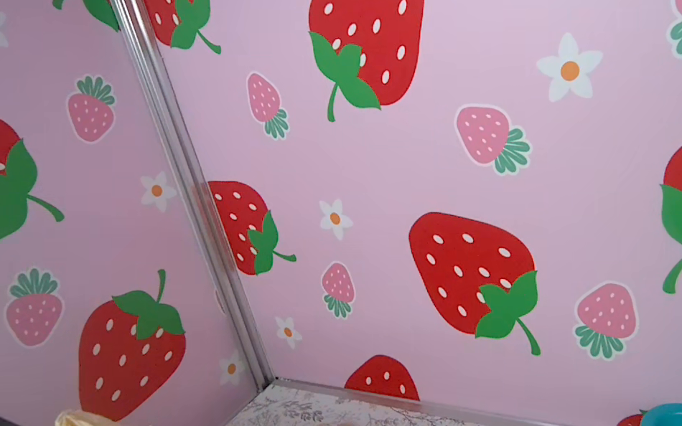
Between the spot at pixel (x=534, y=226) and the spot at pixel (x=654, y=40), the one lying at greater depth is the spot at pixel (x=534, y=226).
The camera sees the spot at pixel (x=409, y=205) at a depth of 25.8in.
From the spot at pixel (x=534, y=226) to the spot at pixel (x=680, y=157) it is 6.7in.
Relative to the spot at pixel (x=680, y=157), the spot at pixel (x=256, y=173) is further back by 15.1in.
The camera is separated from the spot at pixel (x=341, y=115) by 26.6in.
